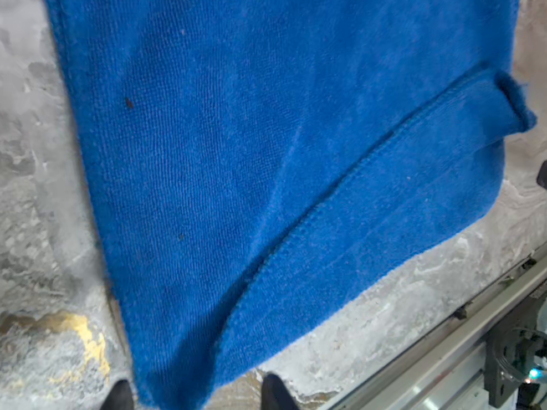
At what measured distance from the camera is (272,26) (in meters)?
0.144

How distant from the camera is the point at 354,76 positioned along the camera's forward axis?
0.178 meters

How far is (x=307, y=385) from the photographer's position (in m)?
0.207

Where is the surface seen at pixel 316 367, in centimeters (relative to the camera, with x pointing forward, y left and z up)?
(21.0, -2.0, -8.0)

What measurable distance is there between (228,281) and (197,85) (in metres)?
0.073

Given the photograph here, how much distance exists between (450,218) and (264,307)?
15.2 cm

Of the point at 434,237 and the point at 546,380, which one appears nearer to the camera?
the point at 434,237

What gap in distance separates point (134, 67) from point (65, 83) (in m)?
0.022

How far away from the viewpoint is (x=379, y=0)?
17.9 centimetres

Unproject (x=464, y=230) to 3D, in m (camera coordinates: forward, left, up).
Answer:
(0.298, -0.129, -0.016)

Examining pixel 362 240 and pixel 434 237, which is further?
pixel 434 237

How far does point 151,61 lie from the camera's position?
0.377ft

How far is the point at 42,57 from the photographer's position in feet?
0.315

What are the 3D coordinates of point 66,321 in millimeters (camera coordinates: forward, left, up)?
(114, 69, -36)

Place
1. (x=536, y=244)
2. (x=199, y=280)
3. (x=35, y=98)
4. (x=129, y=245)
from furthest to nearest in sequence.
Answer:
(x=536, y=244) > (x=199, y=280) > (x=129, y=245) > (x=35, y=98)

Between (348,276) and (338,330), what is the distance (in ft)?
0.107

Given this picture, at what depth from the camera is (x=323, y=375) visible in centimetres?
21.5

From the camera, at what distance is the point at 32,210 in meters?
0.101

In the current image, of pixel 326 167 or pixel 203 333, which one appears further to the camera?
pixel 326 167

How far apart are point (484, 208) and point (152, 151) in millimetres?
246

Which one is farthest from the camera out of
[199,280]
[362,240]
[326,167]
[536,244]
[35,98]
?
[536,244]

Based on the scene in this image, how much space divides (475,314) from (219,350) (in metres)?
0.262

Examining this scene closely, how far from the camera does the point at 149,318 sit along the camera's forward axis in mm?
130
